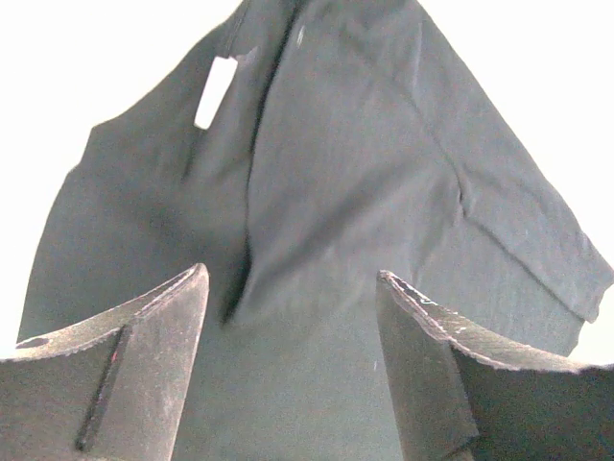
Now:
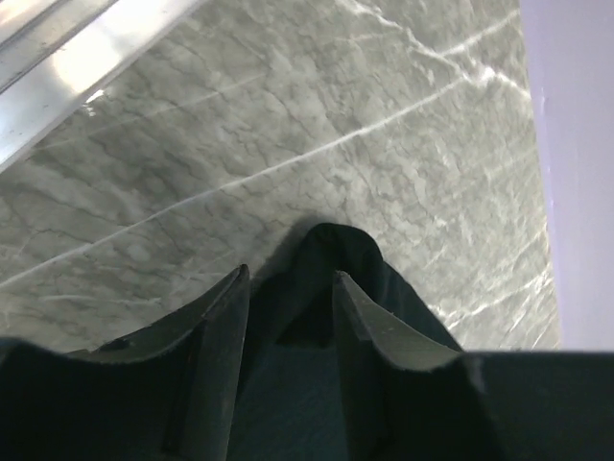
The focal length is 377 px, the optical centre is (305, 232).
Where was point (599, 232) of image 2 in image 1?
out of view
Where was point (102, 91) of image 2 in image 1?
out of view
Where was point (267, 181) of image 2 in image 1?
out of view
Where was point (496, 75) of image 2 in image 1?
out of view
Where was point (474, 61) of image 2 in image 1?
out of view
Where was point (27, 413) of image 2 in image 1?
on the gripper
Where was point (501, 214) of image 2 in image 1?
out of view
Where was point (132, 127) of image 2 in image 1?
out of view
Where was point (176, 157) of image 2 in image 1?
out of view
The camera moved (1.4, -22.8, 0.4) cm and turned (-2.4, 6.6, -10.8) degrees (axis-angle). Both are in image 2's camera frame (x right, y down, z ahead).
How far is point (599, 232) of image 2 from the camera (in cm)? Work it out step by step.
In image 1: out of view, so can't triangulate
Estimated depth ≈ 36.0 cm
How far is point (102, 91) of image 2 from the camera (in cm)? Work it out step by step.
In image 1: out of view, so can't triangulate
Estimated depth ≈ 13.5 cm
